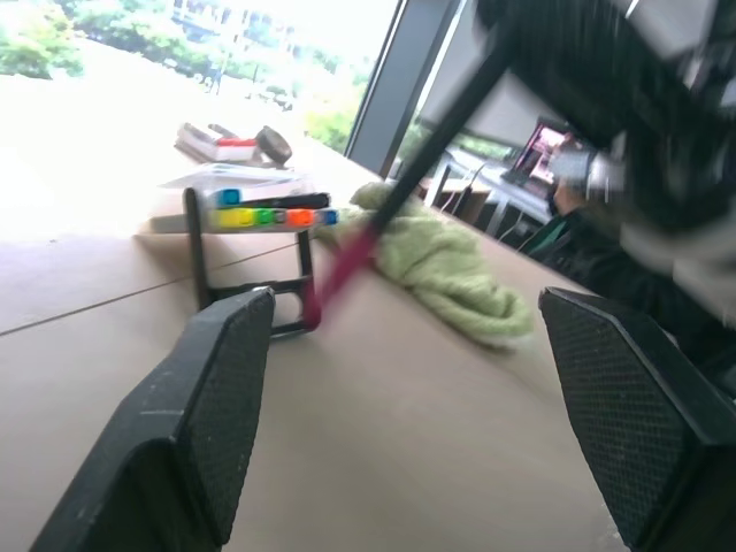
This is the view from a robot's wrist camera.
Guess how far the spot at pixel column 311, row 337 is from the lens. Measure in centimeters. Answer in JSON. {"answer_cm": 31}
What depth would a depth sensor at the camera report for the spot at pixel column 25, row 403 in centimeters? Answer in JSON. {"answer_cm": 19}
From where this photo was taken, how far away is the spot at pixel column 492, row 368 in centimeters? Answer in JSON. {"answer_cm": 36}
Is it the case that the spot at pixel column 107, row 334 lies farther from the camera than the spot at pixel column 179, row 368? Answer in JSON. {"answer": true}
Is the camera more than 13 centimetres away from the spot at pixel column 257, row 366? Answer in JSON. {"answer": false}
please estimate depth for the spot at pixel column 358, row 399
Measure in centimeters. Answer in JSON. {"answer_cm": 27}
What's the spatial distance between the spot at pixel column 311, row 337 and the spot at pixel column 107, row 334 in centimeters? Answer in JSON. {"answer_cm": 12}
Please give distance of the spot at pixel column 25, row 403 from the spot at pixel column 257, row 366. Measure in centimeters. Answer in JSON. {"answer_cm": 16}
